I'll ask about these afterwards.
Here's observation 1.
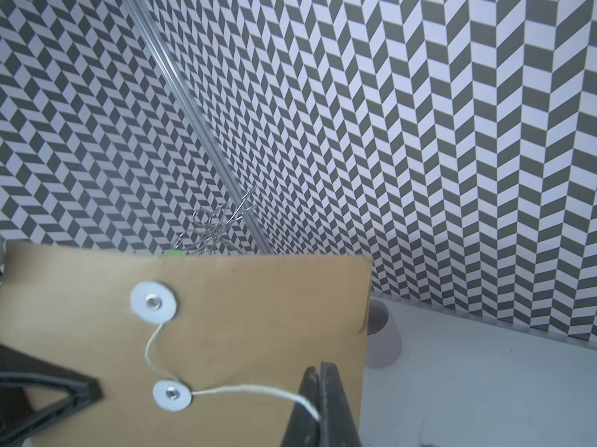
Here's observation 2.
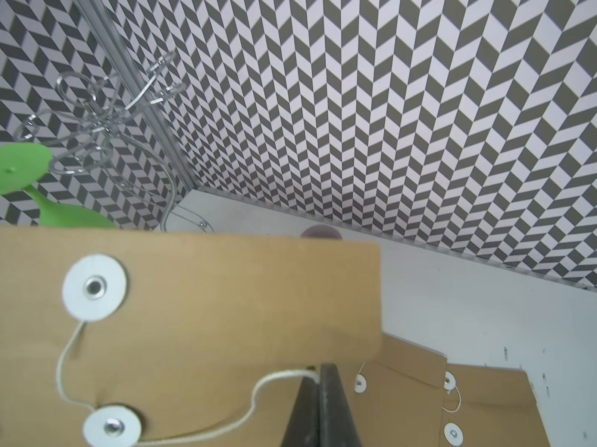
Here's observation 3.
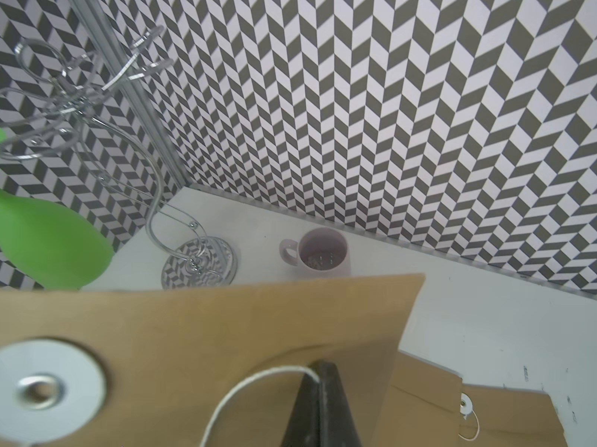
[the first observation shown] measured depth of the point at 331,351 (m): 0.133
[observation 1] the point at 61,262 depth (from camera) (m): 0.148
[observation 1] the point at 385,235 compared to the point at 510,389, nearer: point at 510,389
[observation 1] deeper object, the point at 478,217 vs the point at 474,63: point at 478,217
